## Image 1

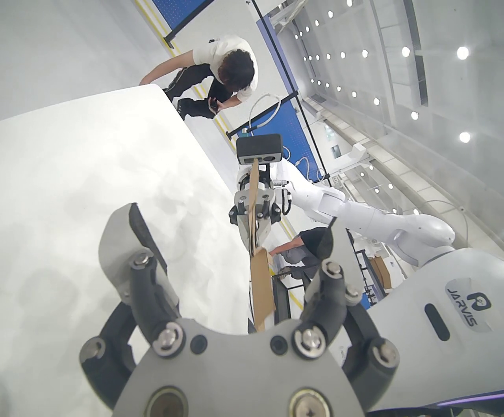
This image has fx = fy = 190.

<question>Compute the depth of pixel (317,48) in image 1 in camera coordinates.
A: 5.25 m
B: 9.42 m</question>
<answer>A</answer>
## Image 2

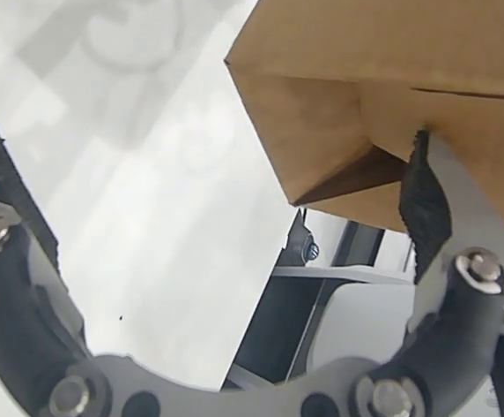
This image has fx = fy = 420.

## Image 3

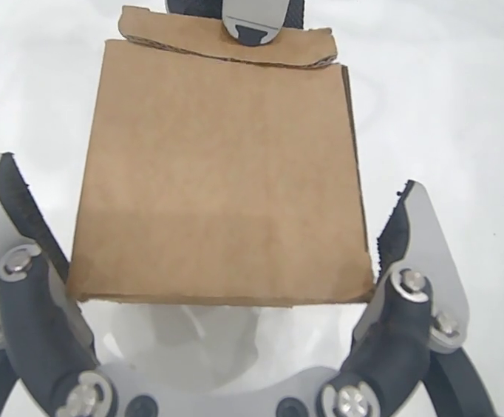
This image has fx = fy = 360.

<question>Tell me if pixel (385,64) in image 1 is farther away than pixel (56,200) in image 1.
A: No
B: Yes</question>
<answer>B</answer>
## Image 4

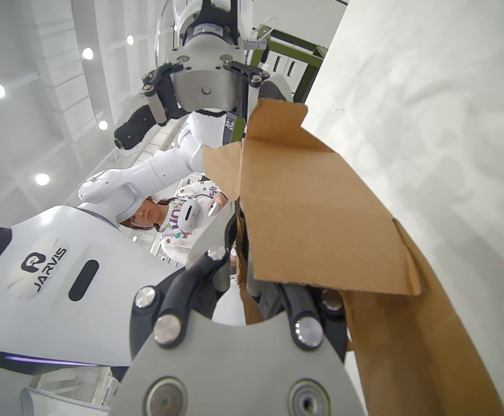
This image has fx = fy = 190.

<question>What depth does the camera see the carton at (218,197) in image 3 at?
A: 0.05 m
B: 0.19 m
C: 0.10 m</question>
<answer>C</answer>
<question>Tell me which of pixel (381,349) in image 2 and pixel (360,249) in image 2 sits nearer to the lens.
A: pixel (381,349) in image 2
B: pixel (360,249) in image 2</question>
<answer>A</answer>
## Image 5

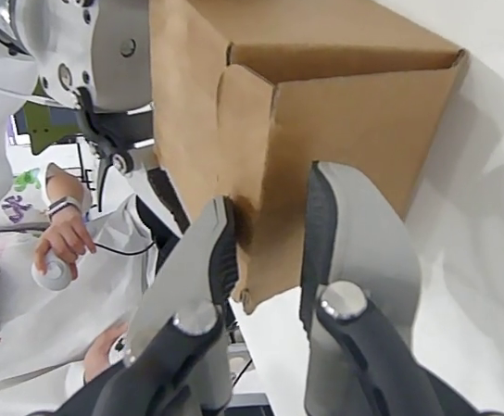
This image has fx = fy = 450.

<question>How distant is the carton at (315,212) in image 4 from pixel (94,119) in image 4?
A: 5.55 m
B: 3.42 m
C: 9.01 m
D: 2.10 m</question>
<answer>A</answer>
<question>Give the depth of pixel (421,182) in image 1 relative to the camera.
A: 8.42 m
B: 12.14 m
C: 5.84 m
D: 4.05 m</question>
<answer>D</answer>
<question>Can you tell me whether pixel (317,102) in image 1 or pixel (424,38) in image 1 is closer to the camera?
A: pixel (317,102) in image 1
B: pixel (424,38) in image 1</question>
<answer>B</answer>
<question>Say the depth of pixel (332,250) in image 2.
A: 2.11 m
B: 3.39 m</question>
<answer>A</answer>
